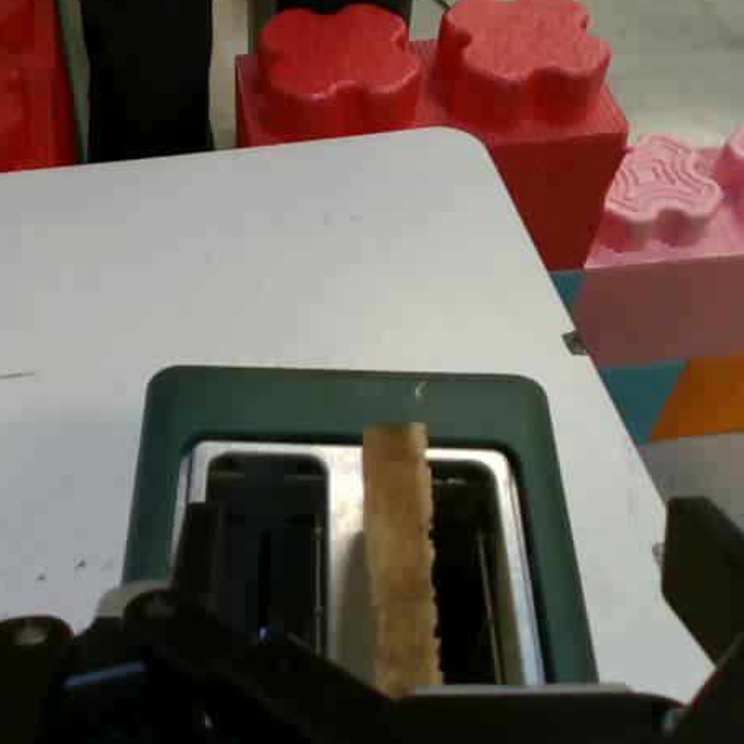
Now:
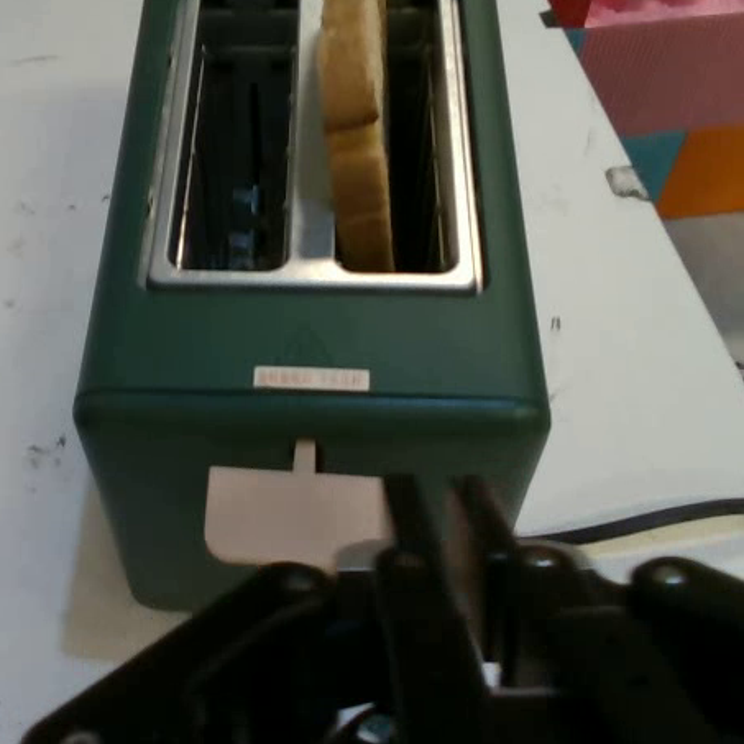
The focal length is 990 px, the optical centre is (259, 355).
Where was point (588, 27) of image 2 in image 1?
[587, 267]
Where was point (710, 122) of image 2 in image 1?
[709, 352]
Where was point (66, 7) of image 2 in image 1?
[46, 309]
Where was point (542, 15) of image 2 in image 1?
[566, 338]
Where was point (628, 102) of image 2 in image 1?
[626, 334]
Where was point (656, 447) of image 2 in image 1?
out of view
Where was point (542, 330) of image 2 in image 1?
out of view
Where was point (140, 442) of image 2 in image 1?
out of view
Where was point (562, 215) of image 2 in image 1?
[607, 606]
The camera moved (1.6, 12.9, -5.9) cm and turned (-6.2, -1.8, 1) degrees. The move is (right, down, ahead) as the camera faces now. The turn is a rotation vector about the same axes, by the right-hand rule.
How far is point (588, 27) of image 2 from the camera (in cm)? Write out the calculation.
Same point in image 1: (587, 267)
Lens distortion: small
Corrected for the turn = (587, 267) rotated by (6.2, 1.8, -1) degrees = (625, 150)
Shift in y = 150 − 27 = 123 px
Pixels from centre = 150 − 355 = -205 px
Depth = (focal length × move down − pixels from centre × move ahead) ÷ shift = (990 × 12.9 − (-205) × (-5.9)) ÷ 123 = (12771 − 1209.5) ÷ 123 = 11561.5 ÷ 123 = 94.0 cm
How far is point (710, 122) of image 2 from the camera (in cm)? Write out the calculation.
Same point in image 1: (709, 352)
Lens distortion: small
Corrected for the turn = (709, 352) rotated by (6.2, 1.8, -1) degrees = (749, 235)
Shift in y = 235 − 122 = 113 px
Pixels from centre = 235 − 355 = -120 px
Depth = (focal length × move down − pixels from centre × move ahead) ÷ shift = (990 × 12.9 − (-120) × (-5.9)) ÷ 113 = (12771 − 708) ÷ 113 = 12063 ÷ 113 = 106.8 cm
